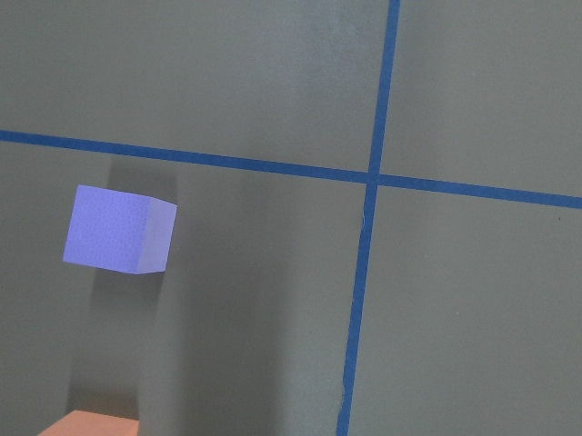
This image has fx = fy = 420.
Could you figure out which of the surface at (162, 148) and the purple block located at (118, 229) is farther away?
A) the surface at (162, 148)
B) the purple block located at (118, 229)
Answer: A)
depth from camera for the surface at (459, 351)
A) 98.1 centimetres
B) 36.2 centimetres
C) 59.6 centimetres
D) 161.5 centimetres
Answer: B)
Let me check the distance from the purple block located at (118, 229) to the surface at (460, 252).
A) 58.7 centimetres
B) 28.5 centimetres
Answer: B)
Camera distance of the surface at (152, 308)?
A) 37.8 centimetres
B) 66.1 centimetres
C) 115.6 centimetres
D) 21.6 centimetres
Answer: A)
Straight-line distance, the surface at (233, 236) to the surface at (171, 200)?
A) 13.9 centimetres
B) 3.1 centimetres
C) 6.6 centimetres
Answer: C)
